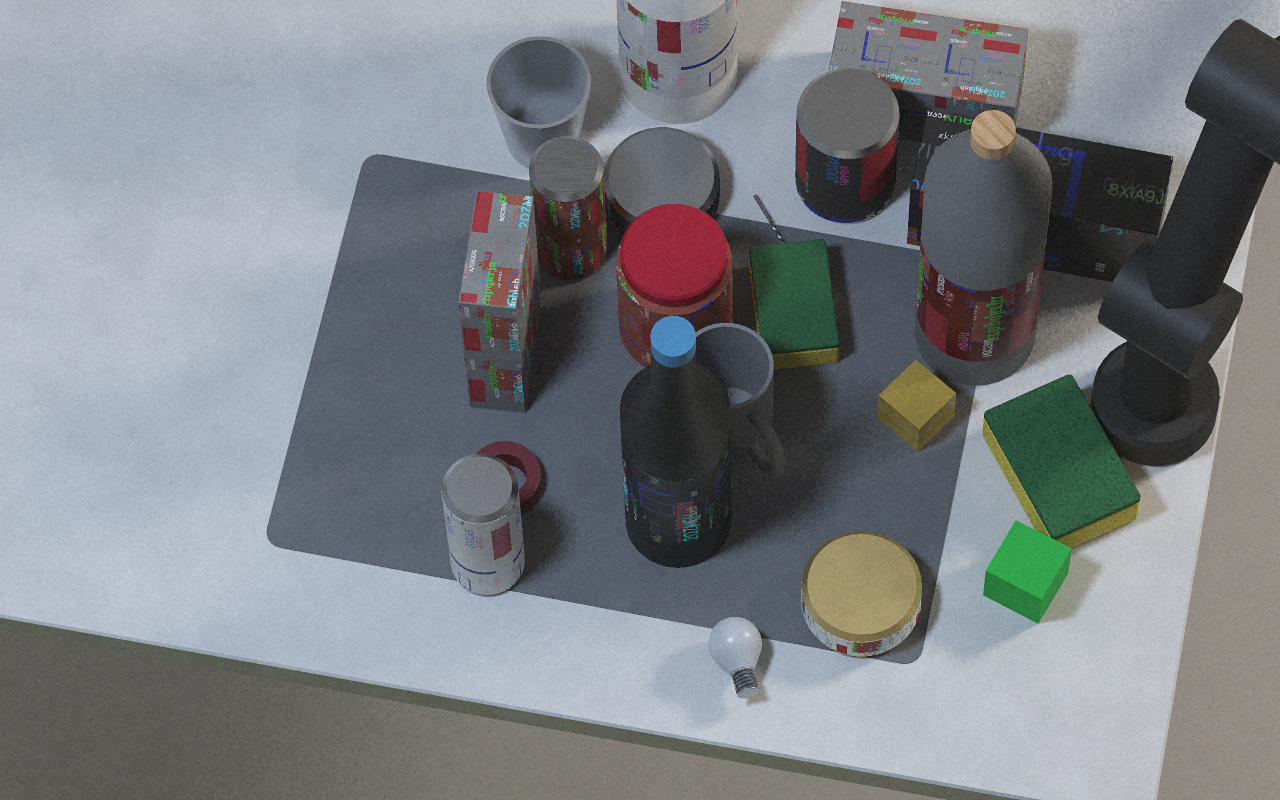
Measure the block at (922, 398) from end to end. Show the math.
Actual span ≈ 4.9 cm
Opposite edges: (892, 429), (940, 381)
Apparent span = √((940 - 892)² + (429 - 381)²) = 68 px
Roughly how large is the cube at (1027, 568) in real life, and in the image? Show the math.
Actual span ≈ 5.9 cm
Opposite edges: (1008, 608), (1045, 535)
Apparent span = √((1045 - 1008)² + (608 - 535)²) = 82 px
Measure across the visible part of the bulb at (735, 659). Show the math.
Actual span ≈ 4.8 cm
Opposite edges: (735, 617), (735, 686)
Apparent span = 686 - 617 = 69 px
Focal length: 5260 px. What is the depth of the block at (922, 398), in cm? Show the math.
Distance from the camera = focal length × actual span / apparent span = 5260 × 4.9 / 68 = 379.0 cm
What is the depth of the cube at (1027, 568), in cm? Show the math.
Distance from the camera = focal length × actual span / apparent span = 5260 × 5.9 / 82 = 378.5 cm
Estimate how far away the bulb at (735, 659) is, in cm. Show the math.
Distance from the camera = focal length × actual span / apparent span = 5260 × 4.8 / 69 = 365.9 cm
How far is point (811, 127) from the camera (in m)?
3.777
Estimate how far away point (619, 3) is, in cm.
379.8
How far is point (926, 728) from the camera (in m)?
3.697
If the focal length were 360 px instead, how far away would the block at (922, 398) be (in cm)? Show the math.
Distance from the camera = focal length × actual span / apparent span = 360 × 4.9 / 68 = 25.9 cm
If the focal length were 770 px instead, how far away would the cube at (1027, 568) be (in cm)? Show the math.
Distance from the camera = focal length × actual span / apparent span = 770 × 5.9 / 82 = 55.4 cm
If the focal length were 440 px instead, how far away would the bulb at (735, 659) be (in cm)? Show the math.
Distance from the camera = focal length × actual span / apparent span = 440 × 4.8 / 69 = 30.6 cm
